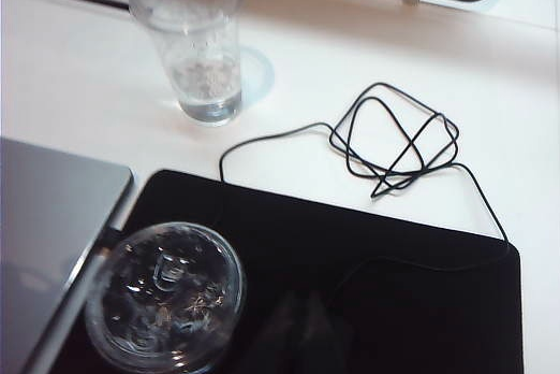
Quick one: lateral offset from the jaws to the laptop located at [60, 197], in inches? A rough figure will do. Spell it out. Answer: ten inches to the left
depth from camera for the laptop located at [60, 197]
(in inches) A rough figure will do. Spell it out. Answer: seventeen inches
